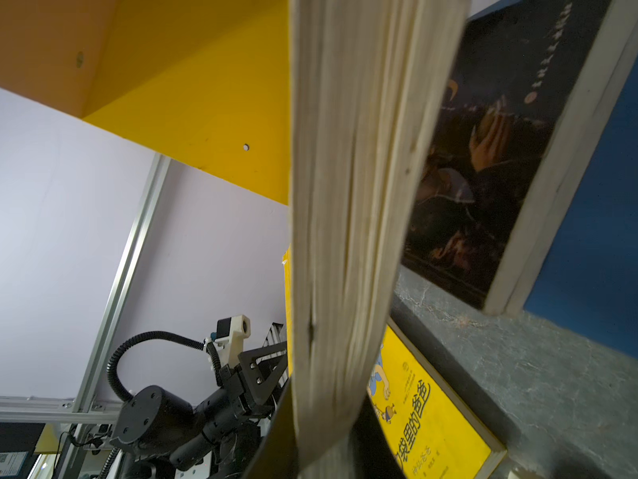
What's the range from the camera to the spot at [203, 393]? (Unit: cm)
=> 78.5 cm.
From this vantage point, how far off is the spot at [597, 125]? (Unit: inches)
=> 4.7 in.
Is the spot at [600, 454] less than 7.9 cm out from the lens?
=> No.
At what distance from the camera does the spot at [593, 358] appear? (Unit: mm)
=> 210 mm.
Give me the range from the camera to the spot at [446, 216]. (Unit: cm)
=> 14.8 cm.
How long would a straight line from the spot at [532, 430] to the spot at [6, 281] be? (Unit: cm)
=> 87.3 cm.
